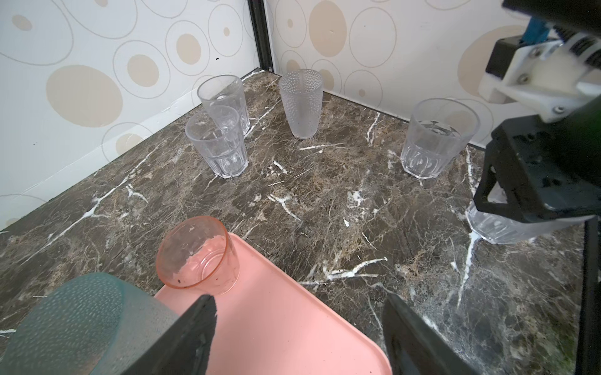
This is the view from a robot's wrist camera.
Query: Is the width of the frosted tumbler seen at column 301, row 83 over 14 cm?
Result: no
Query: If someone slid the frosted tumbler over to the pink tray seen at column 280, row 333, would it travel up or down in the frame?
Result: down
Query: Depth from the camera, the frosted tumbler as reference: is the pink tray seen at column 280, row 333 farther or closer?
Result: closer
